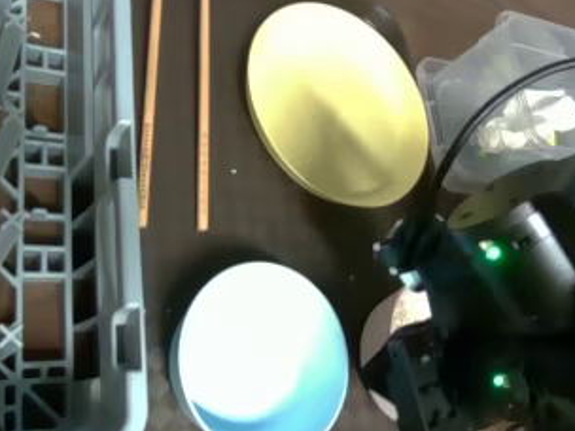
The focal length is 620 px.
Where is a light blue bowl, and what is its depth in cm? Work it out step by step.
Pixel: (258, 373)
Opposite edges: (199, 426), (326, 299)
Size in the image = sqrt((326 - 199)^2 + (426 - 299)^2) = 180 px
Physical size ≈ 11.4 cm
Depth = focal length * physical size / size in the image = 620 * 11.4 / 180 = 39.3 cm
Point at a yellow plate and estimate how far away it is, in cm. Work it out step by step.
Pixel: (333, 93)
Opposite edges: (259, 30), (413, 183)
Size in the image = sqrt((413 - 259)^2 + (183 - 30)^2) = 217 px
Physical size ≈ 18.3 cm
Depth = focal length * physical size / size in the image = 620 * 18.3 / 217 = 52.3 cm
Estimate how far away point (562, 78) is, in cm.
66.1
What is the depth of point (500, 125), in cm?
55.3
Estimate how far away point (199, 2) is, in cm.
48.3
